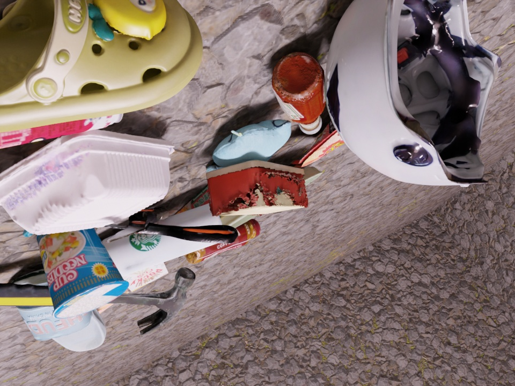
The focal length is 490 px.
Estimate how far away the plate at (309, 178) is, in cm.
91.7
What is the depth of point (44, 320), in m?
0.747
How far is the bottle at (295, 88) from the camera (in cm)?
64.0
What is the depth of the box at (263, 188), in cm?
71.1
